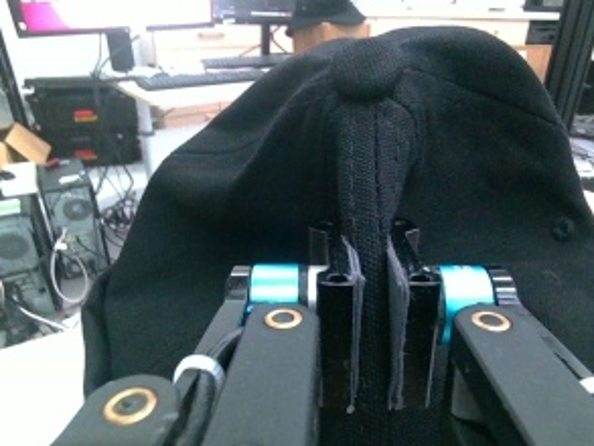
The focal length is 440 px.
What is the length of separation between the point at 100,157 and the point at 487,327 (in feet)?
9.305

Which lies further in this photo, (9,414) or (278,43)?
(278,43)

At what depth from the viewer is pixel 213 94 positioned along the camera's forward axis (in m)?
1.354

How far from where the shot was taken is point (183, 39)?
2.330 meters

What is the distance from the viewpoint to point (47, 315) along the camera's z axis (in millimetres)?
1411

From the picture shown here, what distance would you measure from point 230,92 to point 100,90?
144.9cm

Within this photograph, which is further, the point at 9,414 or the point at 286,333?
the point at 9,414

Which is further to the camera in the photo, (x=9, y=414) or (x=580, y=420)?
(x=9, y=414)

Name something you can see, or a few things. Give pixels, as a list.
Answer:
- cap (455, 159)

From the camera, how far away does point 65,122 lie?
2494 millimetres

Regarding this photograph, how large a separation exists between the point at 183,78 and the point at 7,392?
1.285m

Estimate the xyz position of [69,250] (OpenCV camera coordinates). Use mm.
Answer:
(-761, 93, 1507)

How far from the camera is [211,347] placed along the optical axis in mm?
72

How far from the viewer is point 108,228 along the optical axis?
187.0cm

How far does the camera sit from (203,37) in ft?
7.773

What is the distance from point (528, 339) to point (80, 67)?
122.47 inches

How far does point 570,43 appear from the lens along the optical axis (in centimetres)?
119.6

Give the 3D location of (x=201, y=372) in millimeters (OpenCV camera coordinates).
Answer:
(-14, 22, 65)
